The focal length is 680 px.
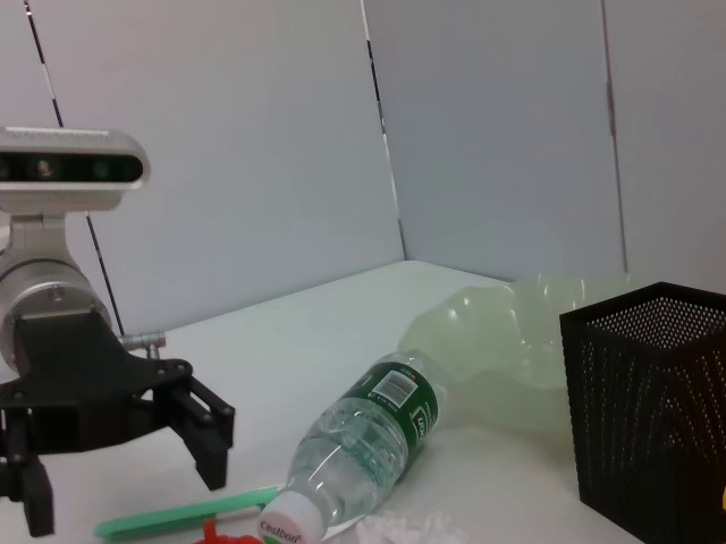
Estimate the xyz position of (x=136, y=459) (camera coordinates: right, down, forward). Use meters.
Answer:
(-0.181, 0.145, 0.536)

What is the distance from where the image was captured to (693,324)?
367 millimetres

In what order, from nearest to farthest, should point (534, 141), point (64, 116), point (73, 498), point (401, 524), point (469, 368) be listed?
1. point (401, 524)
2. point (73, 498)
3. point (469, 368)
4. point (534, 141)
5. point (64, 116)

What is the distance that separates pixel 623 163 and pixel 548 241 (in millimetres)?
139

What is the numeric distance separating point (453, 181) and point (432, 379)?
1.417 feet

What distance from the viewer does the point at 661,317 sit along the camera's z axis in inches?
14.98

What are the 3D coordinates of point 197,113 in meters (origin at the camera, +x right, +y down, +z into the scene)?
(-0.213, -0.197, 0.853)

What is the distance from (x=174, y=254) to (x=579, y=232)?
49.0 centimetres

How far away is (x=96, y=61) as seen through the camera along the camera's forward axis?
798 millimetres

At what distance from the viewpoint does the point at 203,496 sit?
1.523 feet

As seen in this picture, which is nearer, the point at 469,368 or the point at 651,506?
the point at 651,506

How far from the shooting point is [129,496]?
1.583 ft

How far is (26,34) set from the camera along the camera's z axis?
76.4 cm

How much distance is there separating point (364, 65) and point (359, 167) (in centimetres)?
13.6

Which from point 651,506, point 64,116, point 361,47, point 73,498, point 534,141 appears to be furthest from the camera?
point 361,47

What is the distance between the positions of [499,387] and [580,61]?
12.54 inches

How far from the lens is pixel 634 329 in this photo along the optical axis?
1.245ft

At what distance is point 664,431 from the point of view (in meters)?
0.31

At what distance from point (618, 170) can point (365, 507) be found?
0.39m

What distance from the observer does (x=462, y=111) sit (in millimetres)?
795

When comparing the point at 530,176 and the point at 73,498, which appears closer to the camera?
the point at 73,498

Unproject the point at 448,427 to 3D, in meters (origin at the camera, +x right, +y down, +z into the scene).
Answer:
(0.056, 0.111, 0.494)

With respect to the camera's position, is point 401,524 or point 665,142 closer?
point 401,524
